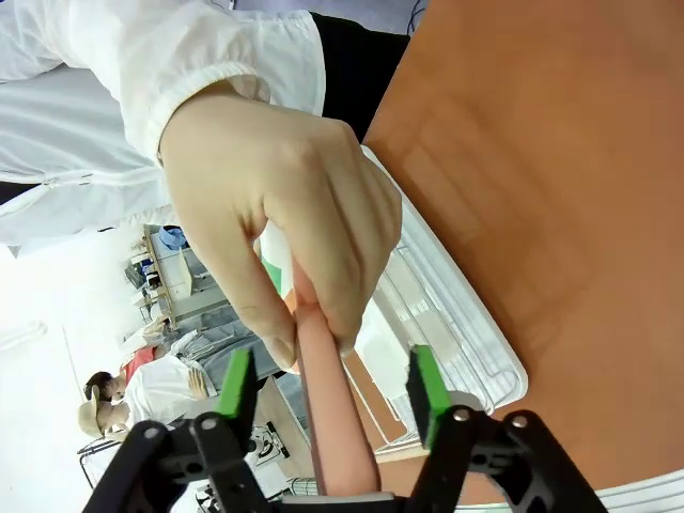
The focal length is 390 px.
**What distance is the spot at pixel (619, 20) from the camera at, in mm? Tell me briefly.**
The depth of the spot at pixel (619, 20) is 225 millimeters.

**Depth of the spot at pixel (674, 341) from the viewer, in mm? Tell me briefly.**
From the lens, the spot at pixel (674, 341) is about 263 millimeters away.

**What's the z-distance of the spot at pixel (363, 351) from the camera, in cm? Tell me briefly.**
Looking through the camera, the spot at pixel (363, 351) is about 43.7 centimeters away.

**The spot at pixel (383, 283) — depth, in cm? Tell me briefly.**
In this image, the depth of the spot at pixel (383, 283) is roughly 44.3 centimeters.

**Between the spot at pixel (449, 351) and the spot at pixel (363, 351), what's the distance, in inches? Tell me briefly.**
The spot at pixel (449, 351) and the spot at pixel (363, 351) are 3.8 inches apart.

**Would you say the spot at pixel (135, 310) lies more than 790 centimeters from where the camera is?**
no

